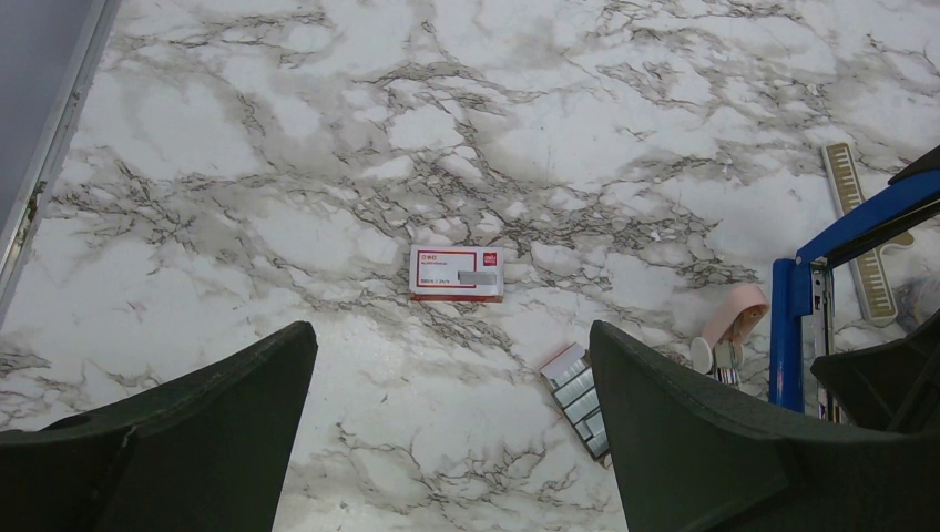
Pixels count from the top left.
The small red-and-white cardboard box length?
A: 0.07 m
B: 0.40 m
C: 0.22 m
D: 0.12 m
A
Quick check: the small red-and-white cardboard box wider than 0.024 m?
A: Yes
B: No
A
